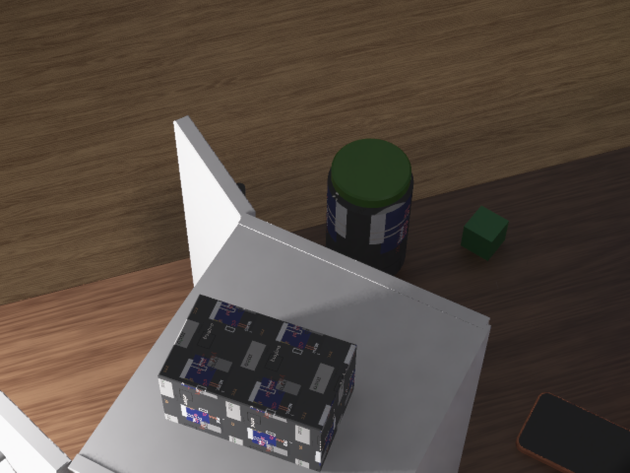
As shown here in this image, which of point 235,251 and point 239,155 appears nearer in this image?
point 235,251

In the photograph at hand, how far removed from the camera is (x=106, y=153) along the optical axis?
2.637 meters

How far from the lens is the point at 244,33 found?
284.3 centimetres

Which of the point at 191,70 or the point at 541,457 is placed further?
the point at 191,70

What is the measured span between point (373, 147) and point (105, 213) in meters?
1.387

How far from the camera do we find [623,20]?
9.445 ft

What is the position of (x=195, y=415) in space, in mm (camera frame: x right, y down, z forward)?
(-84, 126, 894)

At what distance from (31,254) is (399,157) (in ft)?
4.613

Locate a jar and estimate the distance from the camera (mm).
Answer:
(370, 204), 1212 mm

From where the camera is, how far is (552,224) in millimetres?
1373

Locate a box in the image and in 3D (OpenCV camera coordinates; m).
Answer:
(258, 381), at (-0.038, 0.099, 0.864)

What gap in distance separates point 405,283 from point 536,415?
0.311 m

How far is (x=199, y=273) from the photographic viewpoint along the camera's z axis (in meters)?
1.245

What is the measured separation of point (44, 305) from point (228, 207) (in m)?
0.348

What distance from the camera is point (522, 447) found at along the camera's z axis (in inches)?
47.54

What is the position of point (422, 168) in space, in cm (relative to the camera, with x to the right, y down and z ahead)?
(22.2, -13.9, 262.0)

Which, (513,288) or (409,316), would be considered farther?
(513,288)

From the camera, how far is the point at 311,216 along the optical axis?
8.353 feet

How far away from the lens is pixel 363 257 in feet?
4.194
